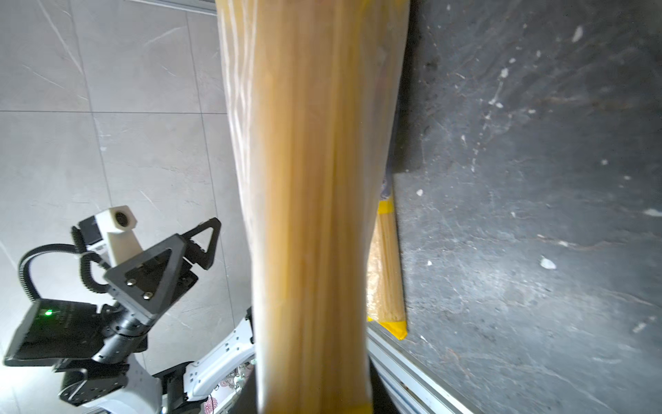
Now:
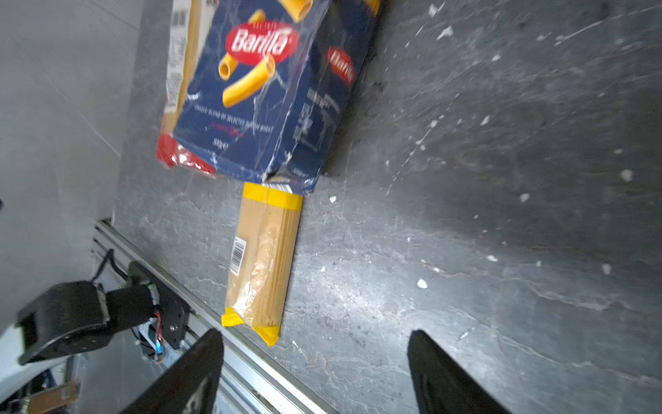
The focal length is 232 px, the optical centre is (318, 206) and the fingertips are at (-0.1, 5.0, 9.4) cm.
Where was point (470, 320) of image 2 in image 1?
[642, 306]
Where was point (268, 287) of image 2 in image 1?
[382, 285]
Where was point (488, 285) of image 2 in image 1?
[659, 253]
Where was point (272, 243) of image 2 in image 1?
[374, 246]
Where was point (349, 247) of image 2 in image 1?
[448, 236]
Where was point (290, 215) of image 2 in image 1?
[383, 219]
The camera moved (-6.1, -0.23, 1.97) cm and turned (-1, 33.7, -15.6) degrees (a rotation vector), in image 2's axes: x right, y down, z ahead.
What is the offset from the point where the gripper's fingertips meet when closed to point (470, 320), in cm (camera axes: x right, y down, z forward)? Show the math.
In image 1: (642, 306)
Lens distortion: small
Without the rotation = (642, 306) rotated by (1, -33.7, 15.6) degrees = (385, 305)
Shift in x = 385 - 470 = -85 px
Pixels from centre = 385 - 318 = 67 px
Depth = (focal length · move right - pixels from centre · move ahead) / shift = (232 · (-6.1) - 67 · 1.97) / (-85) = (-1415.2 - 131.99) / (-85) = -1547.19 / (-85) = 18.2 cm
Right of the camera ≈ 12.0 cm
Down from the camera ≈ 8.4 cm
Offset = (right, down, depth) - fingertips = (12.0, 8.4, 18.2) - (-0.1, 5.0, 9.4) = (12.1, 3.4, 8.8) cm
Is that point where the fingertips would close? no
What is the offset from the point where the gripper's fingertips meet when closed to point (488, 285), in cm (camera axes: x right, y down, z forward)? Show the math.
In image 1: (659, 253)
Lens distortion: small
Without the rotation = (659, 253) rotated by (1, -33.7, 15.6) degrees = (400, 273)
Shift in x = 400 - 488 = -88 px
Pixels from centre = 400 - 318 = 82 px
Depth = (focal length · move right - pixels from centre · move ahead) / shift = (232 · (-6.1) - 82 · 1.97) / (-88) = (-1415.2 - 161.54) / (-88) = -1576.74 / (-88) = 17.9 cm
Right of the camera ≈ 13.2 cm
Down from the camera ≈ 5.7 cm
Offset = (right, down, depth) - fingertips = (13.2, 5.7, 17.9) - (-0.1, 5.0, 9.4) = (13.3, 0.7, 8.5) cm
Is that point where the fingertips would close? no
